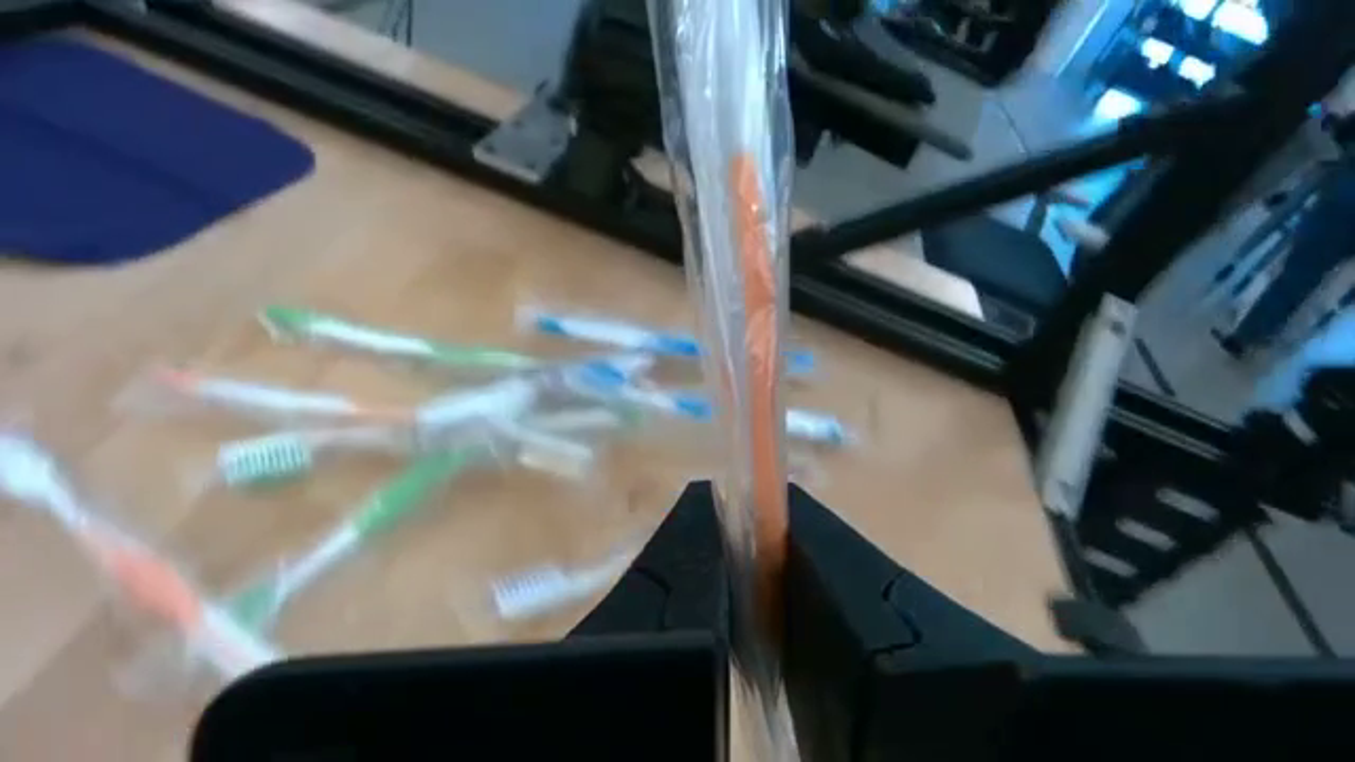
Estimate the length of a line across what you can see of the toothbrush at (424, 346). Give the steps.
Actual span ~ 13.7 cm
Opposite edges: (258, 318), (536, 365)
Span in pixels = sqrt((536 - 258)**2 + (365 - 318)**2) = 282 px
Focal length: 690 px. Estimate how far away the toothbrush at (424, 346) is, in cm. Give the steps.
Distance from the camera = focal length * actual span / span in pixels = 690 * 13.7 / 282 = 33.5 cm
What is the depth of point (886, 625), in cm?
6.3
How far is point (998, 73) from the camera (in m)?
0.20
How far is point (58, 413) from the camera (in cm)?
26.6
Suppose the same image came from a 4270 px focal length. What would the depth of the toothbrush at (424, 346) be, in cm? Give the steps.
Distance from the camera = focal length * actual span / span in pixels = 4270 * 13.7 / 282 = 207.4 cm
